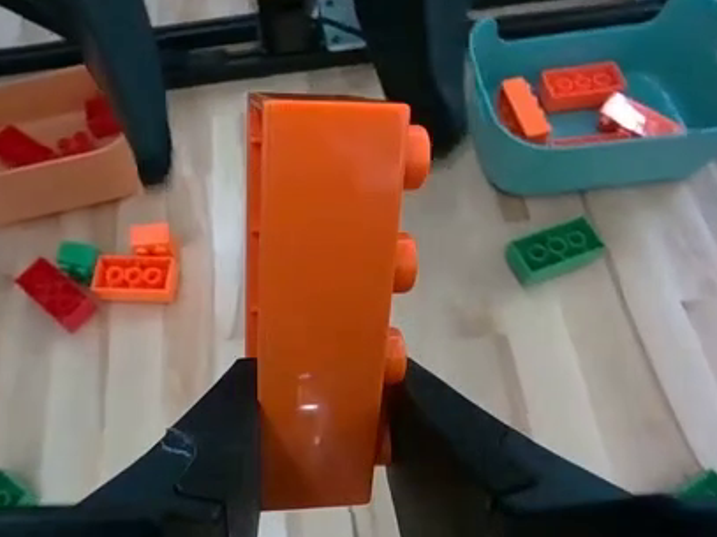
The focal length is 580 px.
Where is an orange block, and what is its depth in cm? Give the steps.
Pixel: (321, 279)
Endpoints: (337, 95), (337, 506)
Size in pixels = 506 − 95 = 411 px
Real size ≈ 6.4 cm
Depth = focal length × real size ÷ size in pixels = 580 × 6.4 ÷ 411 = 9.0 cm
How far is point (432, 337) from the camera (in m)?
0.433
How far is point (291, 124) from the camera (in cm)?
7.5
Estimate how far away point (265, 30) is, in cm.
55.0
